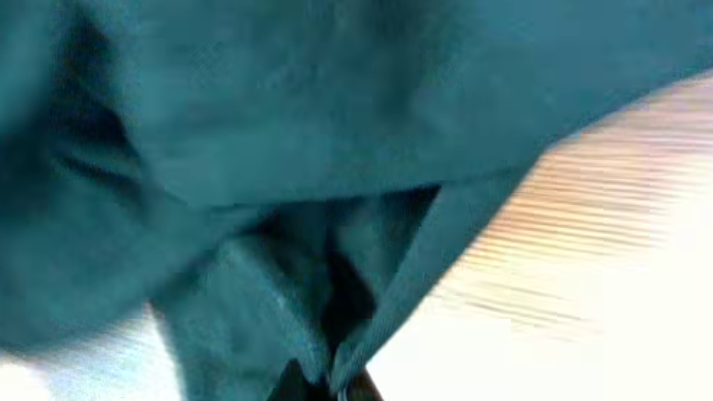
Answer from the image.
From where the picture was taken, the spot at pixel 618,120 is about 121 mm away.
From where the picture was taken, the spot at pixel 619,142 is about 120 mm away.
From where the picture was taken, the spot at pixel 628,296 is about 122 mm away.
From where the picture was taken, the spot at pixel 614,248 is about 122 mm away.
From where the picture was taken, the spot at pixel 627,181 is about 120 mm away.
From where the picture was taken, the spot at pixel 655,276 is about 120 mm away.
